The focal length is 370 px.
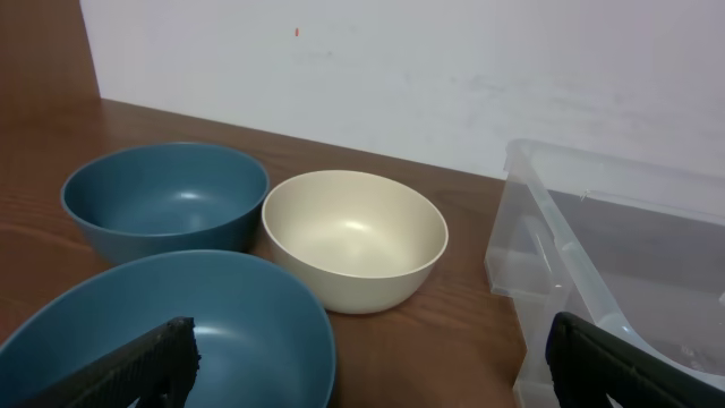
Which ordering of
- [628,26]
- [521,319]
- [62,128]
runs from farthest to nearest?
[62,128]
[628,26]
[521,319]

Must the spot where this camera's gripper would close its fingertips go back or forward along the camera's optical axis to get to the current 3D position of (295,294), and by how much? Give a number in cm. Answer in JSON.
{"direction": "forward", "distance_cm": 15.6}

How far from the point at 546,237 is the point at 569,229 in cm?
1.7

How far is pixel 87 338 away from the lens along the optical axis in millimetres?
222

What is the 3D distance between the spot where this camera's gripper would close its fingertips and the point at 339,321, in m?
0.23

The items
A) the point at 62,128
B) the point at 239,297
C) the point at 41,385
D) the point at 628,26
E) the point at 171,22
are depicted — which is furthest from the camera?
the point at 171,22

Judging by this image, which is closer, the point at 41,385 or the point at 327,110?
the point at 41,385

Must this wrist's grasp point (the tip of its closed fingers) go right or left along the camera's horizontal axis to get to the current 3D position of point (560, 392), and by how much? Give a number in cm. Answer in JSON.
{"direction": "right", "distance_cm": 4.9}

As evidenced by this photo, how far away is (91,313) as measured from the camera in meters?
0.23

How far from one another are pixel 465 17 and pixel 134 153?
43.3 cm

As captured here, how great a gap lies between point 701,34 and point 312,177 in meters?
0.51

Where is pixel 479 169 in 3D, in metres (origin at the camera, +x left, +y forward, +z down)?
(-0.184, 0.594, -0.057)

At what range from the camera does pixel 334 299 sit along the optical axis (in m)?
0.29

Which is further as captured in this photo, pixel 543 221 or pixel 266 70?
pixel 266 70

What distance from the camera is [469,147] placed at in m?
0.58

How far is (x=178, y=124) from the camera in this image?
1.970ft

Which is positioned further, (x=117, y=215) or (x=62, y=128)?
(x=62, y=128)

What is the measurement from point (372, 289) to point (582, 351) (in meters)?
0.20

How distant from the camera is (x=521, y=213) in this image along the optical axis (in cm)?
31.6

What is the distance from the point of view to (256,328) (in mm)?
267

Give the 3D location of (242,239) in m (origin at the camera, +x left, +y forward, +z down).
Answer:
(0.109, 0.327, 0.031)

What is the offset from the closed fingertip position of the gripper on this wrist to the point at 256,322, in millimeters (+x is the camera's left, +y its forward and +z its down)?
(78, 172, 52)

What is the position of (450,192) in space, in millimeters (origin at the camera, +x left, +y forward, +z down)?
(-125, 547, -19)

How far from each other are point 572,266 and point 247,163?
32.0 cm

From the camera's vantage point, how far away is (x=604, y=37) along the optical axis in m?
0.47

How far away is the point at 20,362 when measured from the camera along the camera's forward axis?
0.19 metres

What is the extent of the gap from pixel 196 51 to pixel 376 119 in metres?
0.30
